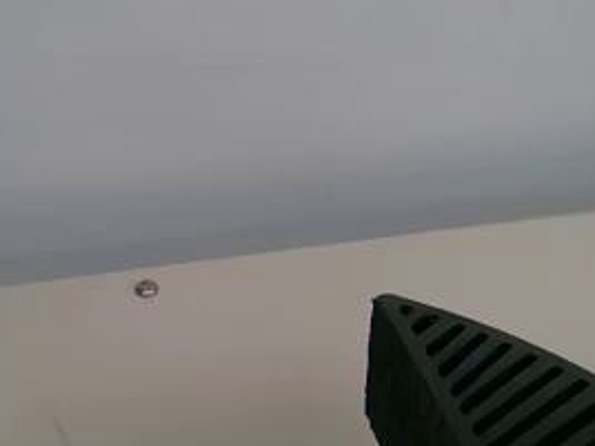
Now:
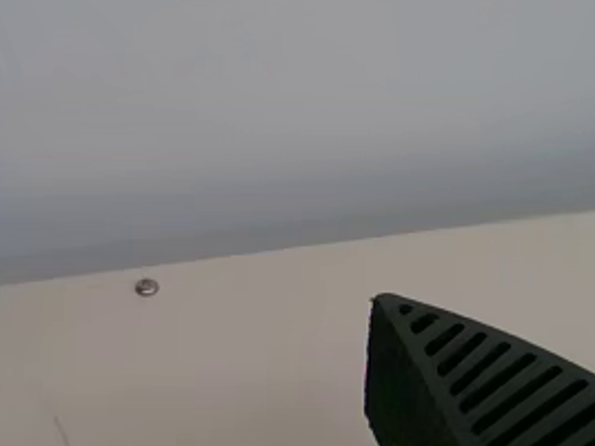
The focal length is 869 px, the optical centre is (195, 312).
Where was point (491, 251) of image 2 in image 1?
[492, 252]
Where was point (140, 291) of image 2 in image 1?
[141, 293]
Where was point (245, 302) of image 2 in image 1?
[245, 303]
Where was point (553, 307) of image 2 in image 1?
[554, 308]
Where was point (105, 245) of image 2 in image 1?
[105, 245]
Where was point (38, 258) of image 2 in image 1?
[38, 259]
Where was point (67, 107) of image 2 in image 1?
[67, 108]
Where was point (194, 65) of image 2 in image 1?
[194, 66]
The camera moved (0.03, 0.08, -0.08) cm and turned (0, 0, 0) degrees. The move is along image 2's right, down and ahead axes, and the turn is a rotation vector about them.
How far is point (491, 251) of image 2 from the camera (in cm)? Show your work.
Same point in image 1: (492, 252)
Lens distortion: small
Without the rotation = (492, 252) rotated by (0, 0, 0) degrees = (492, 252)
Parallax in x = 492 - 491 = 1 px, too small to triangulate
Depth ≈ 51.3 cm
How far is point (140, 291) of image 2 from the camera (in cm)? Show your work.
Same point in image 1: (141, 293)
Lens distortion: small
Without the rotation = (141, 293) rotated by (0, 0, 0) degrees = (141, 293)
Parallax in y = 293 - 291 = 2 px, too small to triangulate
Depth ≈ 49.4 cm
